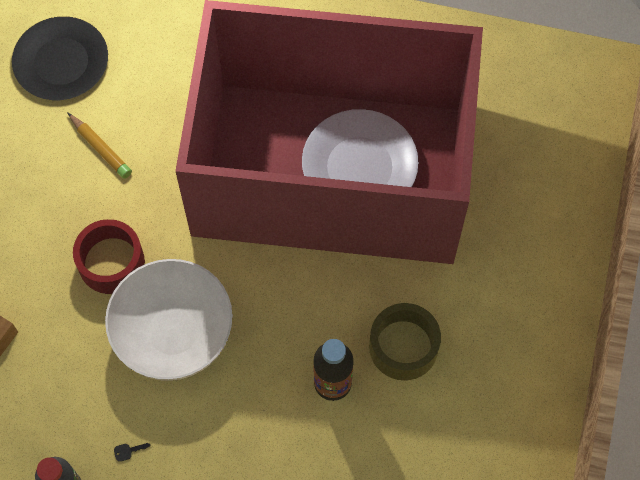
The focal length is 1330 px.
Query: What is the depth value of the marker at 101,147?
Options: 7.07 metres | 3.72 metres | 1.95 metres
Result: 1.95 metres
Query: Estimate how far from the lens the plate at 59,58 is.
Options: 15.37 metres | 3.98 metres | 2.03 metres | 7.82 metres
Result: 2.03 metres
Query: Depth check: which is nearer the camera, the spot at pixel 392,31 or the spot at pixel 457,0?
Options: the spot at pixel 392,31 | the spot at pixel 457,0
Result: the spot at pixel 392,31
